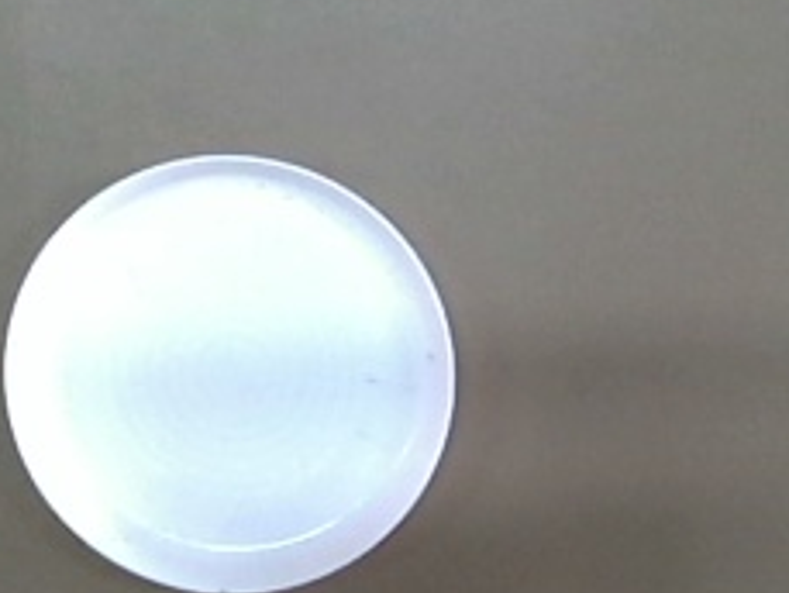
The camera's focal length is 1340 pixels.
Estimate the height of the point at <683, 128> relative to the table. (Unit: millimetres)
0 mm.

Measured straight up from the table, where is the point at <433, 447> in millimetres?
16 mm.

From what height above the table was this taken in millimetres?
561 mm.

